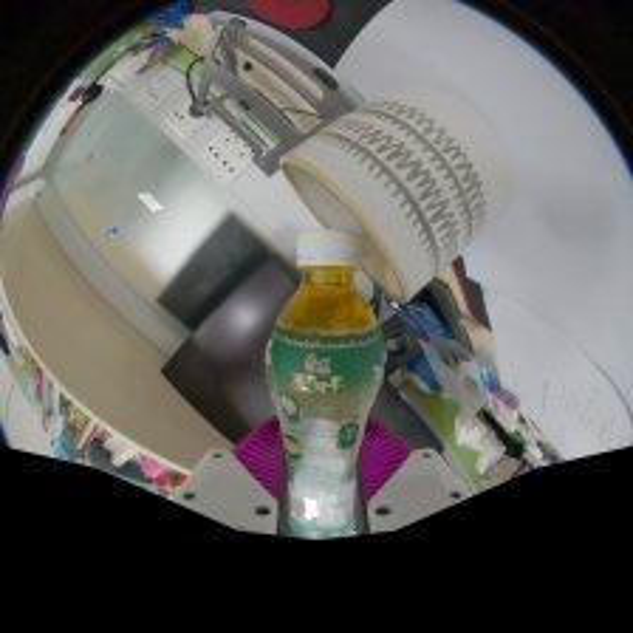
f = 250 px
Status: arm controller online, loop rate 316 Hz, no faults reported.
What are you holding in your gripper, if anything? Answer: I'm holding a plastic drink bottle with a green label between my purple fingers.
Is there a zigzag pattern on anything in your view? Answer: Yes, there is a zigzag pattern on a pale, round, open-ended object.
Which lies at a shorter distance from the camera: the dark flat panel at 227,354 or the spot at pixel 380,272? Answer: spot at pixel 380,272
Please compute the straight-line distance between the spot at pixel 250,165 and the spot at pixel 380,272. I need it in millimetres. Leave out the unit. Answer: 317
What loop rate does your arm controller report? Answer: 316 Hz
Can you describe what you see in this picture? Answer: A fisheye view of a cluttered indoor workspace shows a drink bottle in front, a pale patterned round container, a dark rectangular panel and assorted items around the edges.
